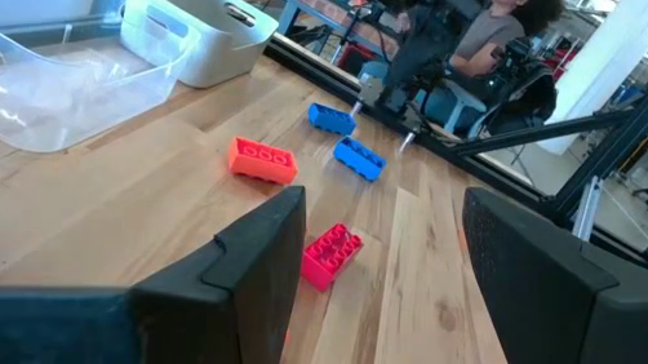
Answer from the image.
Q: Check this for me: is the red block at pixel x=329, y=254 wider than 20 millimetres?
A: Yes.
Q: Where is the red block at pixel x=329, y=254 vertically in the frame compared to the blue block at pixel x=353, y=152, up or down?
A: down
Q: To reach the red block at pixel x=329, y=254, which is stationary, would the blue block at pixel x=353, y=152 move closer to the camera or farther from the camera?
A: closer
